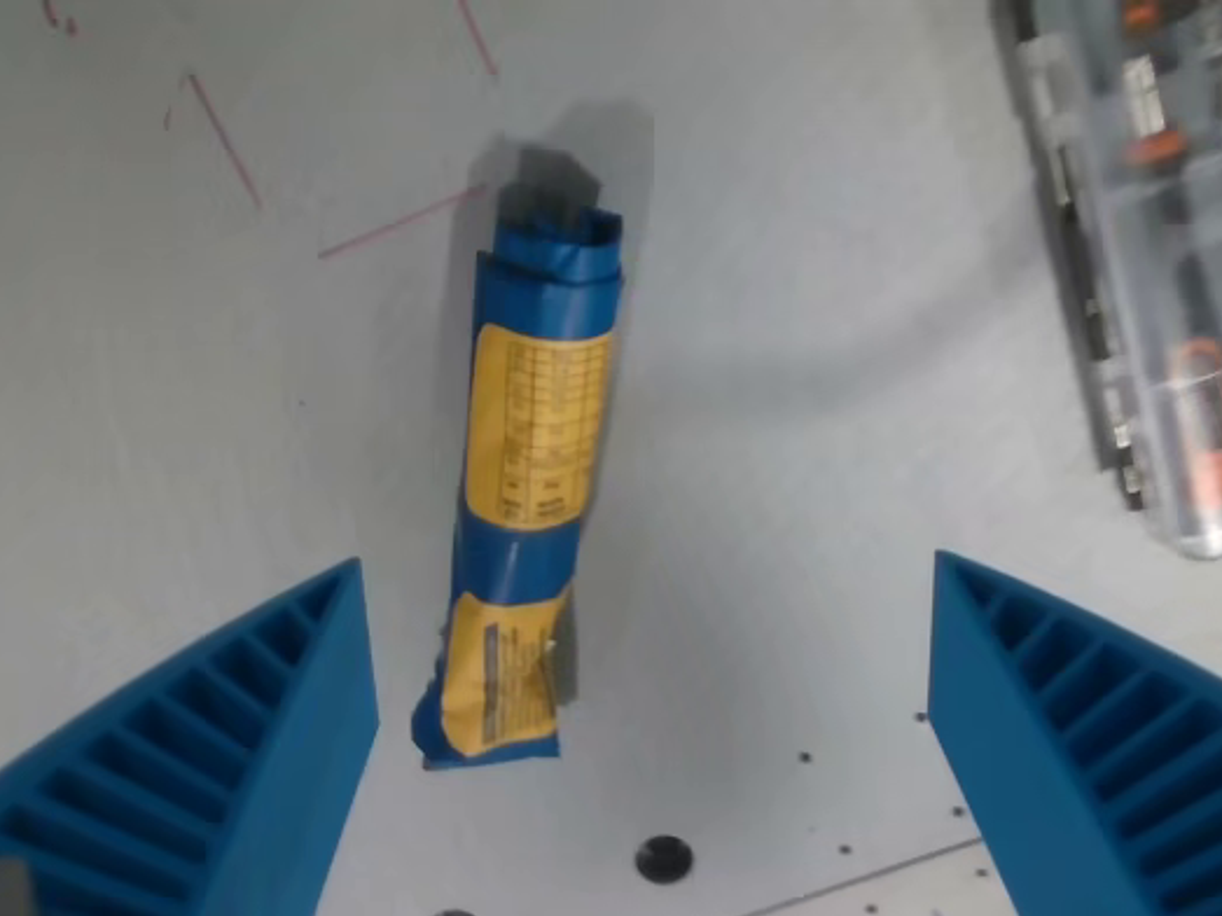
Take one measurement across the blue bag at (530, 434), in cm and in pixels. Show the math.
True size ≈ 15.8 cm
Endpoints: (485, 761), (569, 159)
Size in the image = √((569 − 485)² + (761 − 159)²) = 608 px
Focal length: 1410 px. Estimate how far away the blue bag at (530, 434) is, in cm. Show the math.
Distance = focal length × true size ÷ size in the image = 1410 × 15.8 ÷ 608 = 36.6 cm
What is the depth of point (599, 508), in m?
0.382
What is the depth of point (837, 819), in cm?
43.0
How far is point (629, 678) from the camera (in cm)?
40.7
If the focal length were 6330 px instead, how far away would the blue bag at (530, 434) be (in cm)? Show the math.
Distance = focal length × true size ÷ size in the image = 6330 × 15.8 ÷ 608 = 164.5 cm
